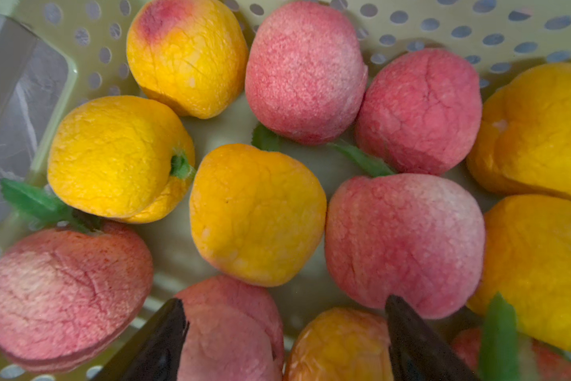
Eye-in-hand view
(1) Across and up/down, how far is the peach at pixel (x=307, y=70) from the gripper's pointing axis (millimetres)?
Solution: right by 9 mm, up by 68 mm
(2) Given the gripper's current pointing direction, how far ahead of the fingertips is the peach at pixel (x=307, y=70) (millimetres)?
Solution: approx. 59 mm
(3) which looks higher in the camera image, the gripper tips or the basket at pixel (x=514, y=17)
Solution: the basket at pixel (x=514, y=17)
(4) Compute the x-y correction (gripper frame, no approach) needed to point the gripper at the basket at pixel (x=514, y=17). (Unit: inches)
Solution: right by 3.8 in, up by 3.5 in
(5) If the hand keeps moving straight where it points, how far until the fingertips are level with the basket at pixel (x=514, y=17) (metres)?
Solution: approx. 0.065 m
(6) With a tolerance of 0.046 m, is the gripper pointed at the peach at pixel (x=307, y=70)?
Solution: no
